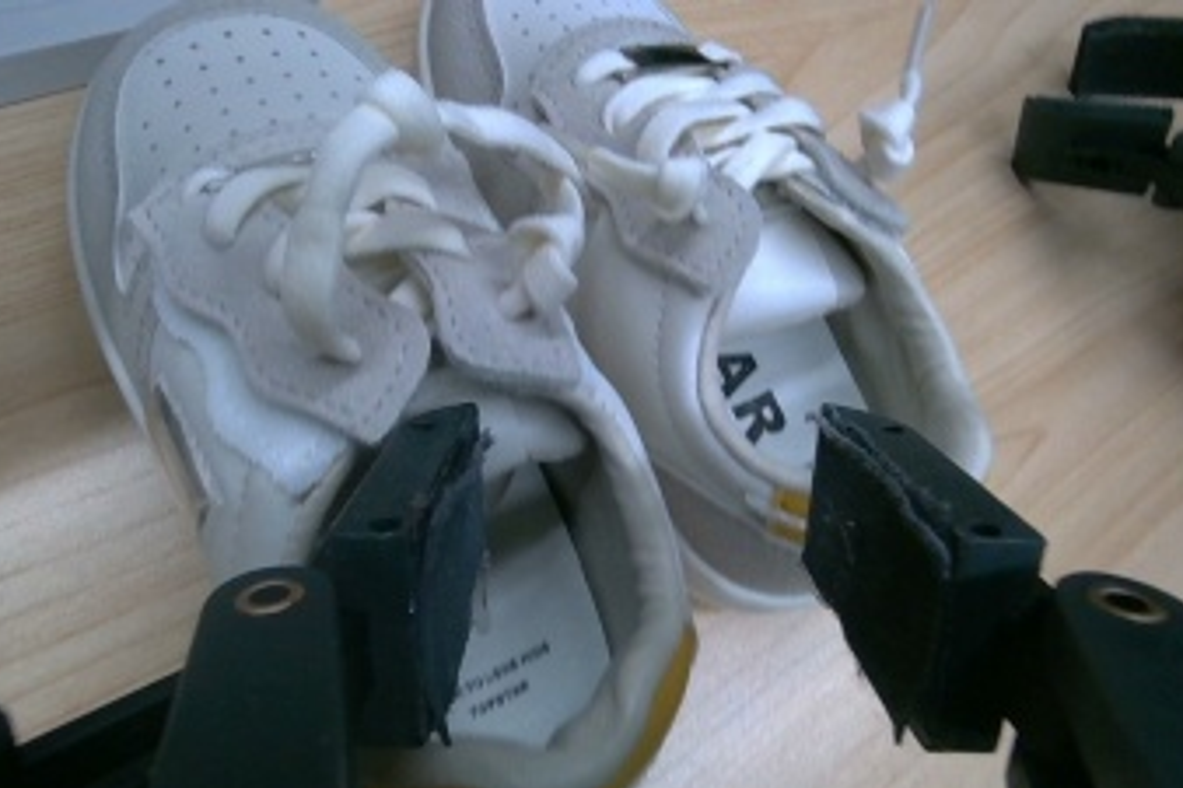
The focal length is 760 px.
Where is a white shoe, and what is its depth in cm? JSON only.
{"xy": [320, 299], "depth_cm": 8.3}
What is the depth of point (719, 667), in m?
0.17
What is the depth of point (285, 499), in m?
0.08
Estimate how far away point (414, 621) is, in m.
0.07
